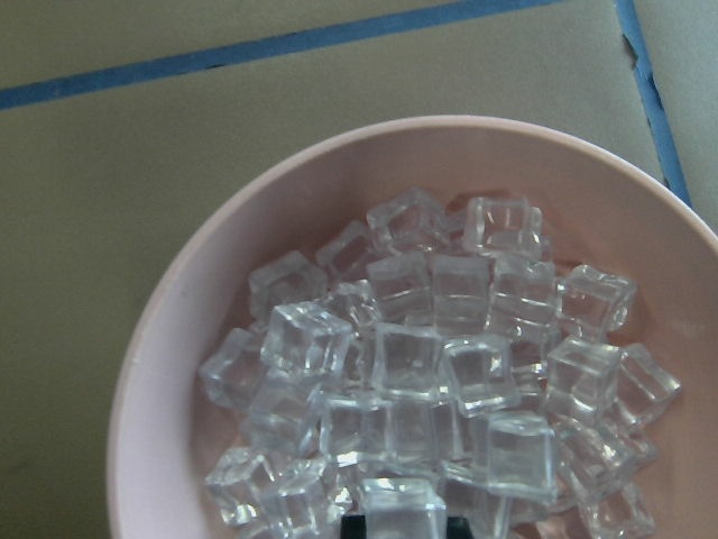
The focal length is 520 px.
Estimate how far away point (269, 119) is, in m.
0.255
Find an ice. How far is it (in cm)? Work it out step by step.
Pixel: (290, 280)
Opposite edges: (250, 297), (319, 268)
Apparent span = sqrt((319 - 250)^2 + (297 - 268)^2) = 75 px
Physical span: about 2.9 cm
Distance = focal length * physical span / apparent span = 520 * 2.9 / 75 = 20.1 cm
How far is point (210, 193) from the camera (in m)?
0.251
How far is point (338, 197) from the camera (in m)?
0.184
